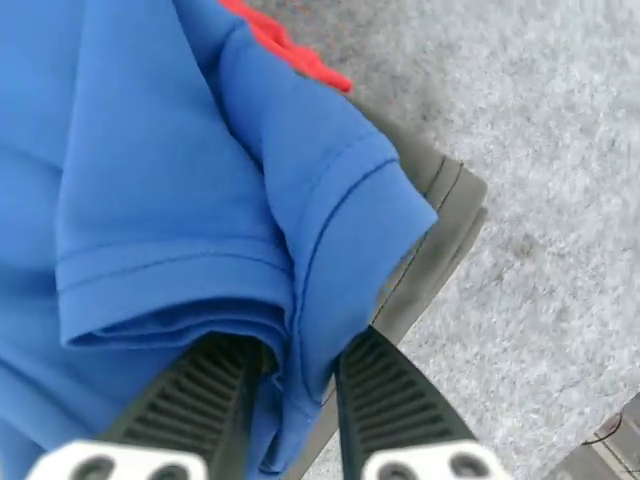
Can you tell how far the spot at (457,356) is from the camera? The spot at (457,356) has a depth from the camera of 22.1 cm.
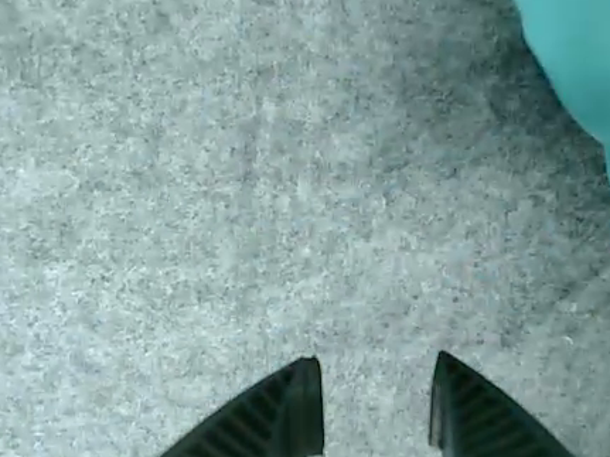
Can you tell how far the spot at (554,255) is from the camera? The spot at (554,255) has a depth from the camera of 19.1 cm.
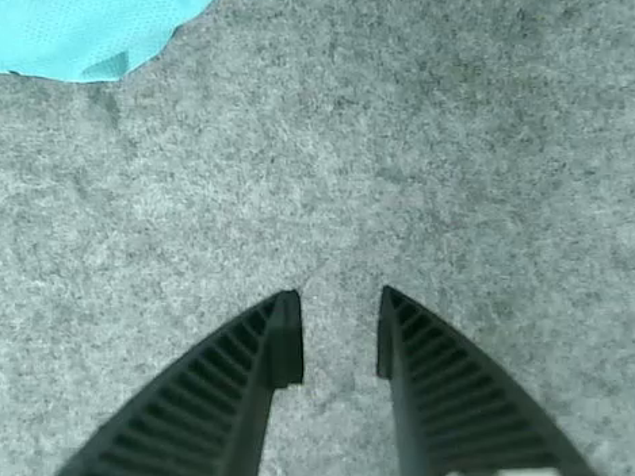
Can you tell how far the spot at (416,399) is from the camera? The spot at (416,399) has a depth from the camera of 9.8 cm.
